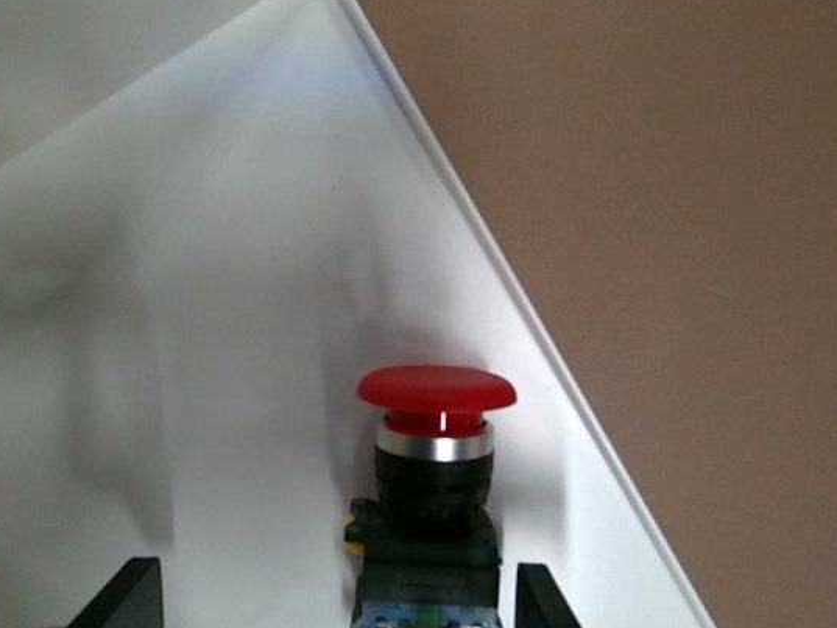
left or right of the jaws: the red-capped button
right
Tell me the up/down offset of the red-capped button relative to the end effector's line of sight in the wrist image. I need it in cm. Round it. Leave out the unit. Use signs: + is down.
-5
